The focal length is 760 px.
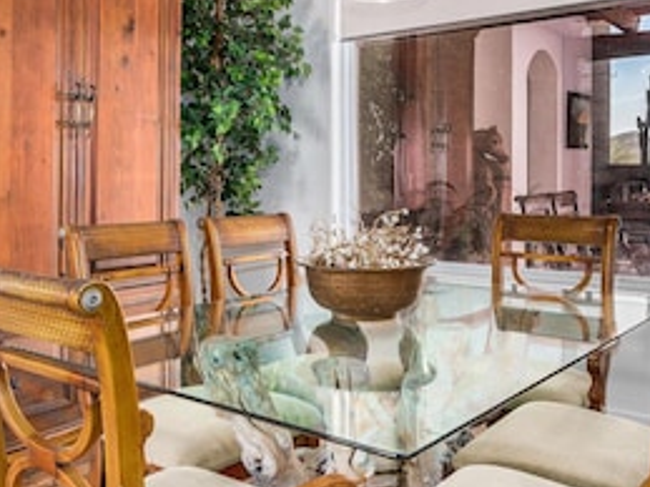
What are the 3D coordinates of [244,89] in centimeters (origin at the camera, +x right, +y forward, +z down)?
(-42, 392, -82)

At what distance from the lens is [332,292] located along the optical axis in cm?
209

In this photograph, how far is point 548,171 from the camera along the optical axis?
12.0ft

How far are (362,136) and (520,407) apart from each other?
235 cm

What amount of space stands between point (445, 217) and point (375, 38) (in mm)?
1033

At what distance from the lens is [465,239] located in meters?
3.98

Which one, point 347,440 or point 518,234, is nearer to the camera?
point 347,440

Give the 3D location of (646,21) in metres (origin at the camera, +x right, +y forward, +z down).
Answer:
(1.37, 3.24, -0.96)

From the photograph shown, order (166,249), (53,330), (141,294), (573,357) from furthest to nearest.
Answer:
(141,294) → (166,249) → (573,357) → (53,330)

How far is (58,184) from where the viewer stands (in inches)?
119

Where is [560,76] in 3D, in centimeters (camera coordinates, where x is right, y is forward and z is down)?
(110, 356, -79)

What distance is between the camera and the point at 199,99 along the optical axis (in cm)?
391

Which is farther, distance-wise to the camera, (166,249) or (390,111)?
(390,111)

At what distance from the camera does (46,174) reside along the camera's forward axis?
2.98 metres

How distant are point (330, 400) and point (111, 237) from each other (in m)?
0.96

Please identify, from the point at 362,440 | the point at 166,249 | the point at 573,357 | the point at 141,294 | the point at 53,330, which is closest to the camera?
the point at 53,330

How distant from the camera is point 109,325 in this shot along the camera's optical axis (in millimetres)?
1025

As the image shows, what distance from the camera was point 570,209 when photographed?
11.8 ft

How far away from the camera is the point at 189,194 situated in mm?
4217

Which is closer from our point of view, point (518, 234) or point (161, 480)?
point (161, 480)

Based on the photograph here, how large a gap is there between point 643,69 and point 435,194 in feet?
3.94

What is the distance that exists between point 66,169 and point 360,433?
2.08m

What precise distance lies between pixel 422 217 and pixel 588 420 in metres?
2.18
